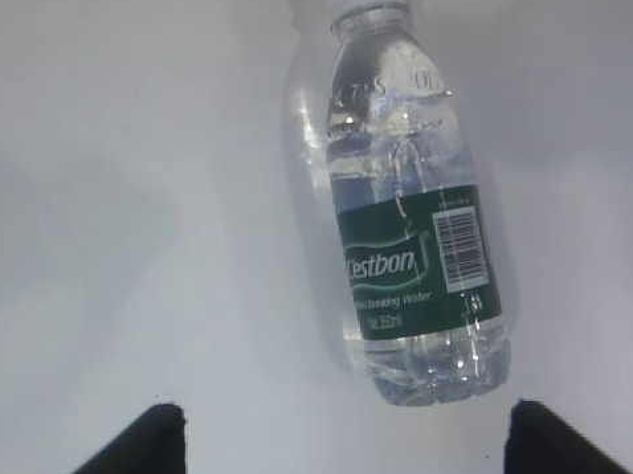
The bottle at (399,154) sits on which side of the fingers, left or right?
For the bottle at (399,154), it's right.

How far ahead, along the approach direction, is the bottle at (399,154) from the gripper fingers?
Still 0.162 m.

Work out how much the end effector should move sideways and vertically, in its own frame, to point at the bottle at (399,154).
Move 0.024 m to the right and 0.025 m up.

